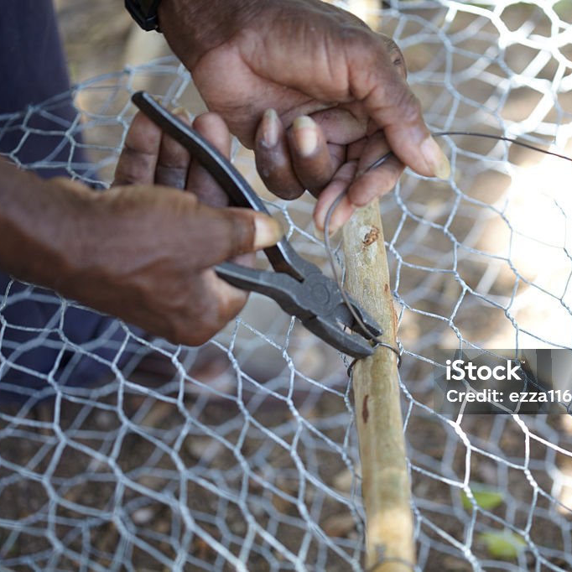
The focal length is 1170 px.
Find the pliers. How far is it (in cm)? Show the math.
Pixel: (282, 256)
Edges: (140, 91), (361, 356)
Size in pixels = √((361 − 140)² + (356 − 91)²) = 345 px
Actual size ≈ 18.3 cm
Distance = focal length × actual size / size in pixels = 1170 × 18.3 / 345 = 62.1 cm
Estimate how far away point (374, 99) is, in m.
0.659
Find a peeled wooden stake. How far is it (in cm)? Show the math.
Pixel: (379, 402)
Edges: (366, 206), (392, 569)
Size in pixels = √((392 − 366)² + (569 − 206)²) = 364 px
Actual size ≈ 18.8 cm
Distance = focal length × actual size / size in pixels = 1170 × 18.8 / 364 = 60.4 cm
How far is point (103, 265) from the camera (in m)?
0.532
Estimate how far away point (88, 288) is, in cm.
53.8
